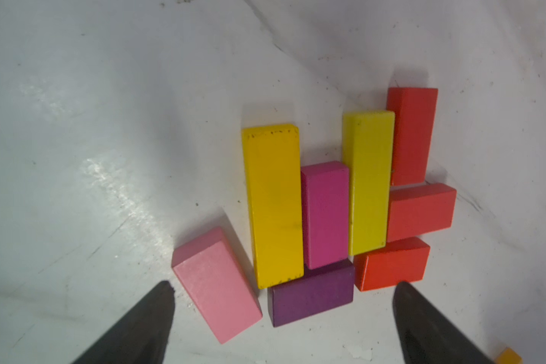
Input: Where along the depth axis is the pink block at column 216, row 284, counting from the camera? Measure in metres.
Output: 0.143m
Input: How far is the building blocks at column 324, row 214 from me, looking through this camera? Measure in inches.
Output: 6.1in
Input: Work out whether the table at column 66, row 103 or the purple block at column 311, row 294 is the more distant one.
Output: the purple block
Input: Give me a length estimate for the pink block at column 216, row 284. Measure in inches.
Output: 2.5in
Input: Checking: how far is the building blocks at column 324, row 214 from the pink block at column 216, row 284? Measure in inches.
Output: 2.8in
